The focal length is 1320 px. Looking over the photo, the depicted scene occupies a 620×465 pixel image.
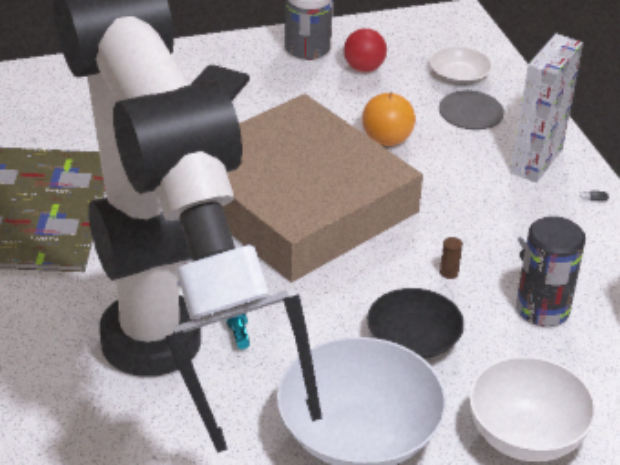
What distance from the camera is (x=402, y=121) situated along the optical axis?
5.834ft

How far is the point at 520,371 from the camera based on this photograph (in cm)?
144.7

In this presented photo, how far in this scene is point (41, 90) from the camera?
1.897 meters

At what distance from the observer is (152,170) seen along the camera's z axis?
1.173 meters

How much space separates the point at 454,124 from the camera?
73.26 inches

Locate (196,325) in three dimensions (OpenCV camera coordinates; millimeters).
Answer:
(-101, 83, 1180)

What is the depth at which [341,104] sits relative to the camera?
74.55 inches

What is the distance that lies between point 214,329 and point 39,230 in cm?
27.3

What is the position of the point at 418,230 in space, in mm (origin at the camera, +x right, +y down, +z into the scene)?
(139, -2, 1683)

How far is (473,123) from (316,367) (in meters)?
0.564

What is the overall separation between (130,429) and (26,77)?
2.291ft

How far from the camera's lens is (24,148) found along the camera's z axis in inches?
69.85

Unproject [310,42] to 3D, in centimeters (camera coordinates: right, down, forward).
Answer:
(0.2, -28.1, 195.5)

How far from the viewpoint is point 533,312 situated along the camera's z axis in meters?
1.540

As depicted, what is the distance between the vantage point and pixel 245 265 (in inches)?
46.39

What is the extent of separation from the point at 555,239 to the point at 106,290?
53.1cm
